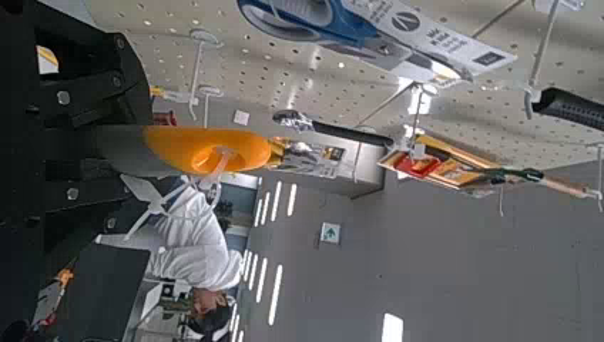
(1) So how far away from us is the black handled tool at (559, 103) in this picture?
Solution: 245 millimetres
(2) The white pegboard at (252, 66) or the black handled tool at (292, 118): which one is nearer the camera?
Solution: The black handled tool
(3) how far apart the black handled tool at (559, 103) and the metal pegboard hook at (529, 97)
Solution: 35 millimetres
